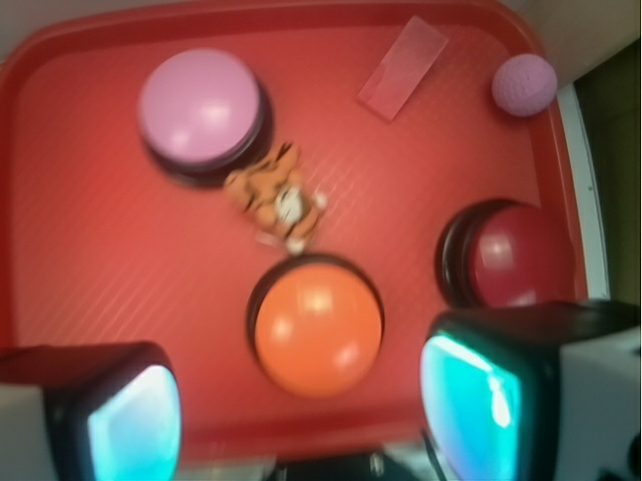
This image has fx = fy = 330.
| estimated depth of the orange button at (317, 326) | 17.8 cm |
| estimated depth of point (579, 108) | 24.8 cm |
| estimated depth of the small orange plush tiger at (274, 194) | 19.3 cm |
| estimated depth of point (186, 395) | 20.5 cm |
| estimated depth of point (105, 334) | 20.5 cm |
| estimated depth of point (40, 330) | 20.2 cm |
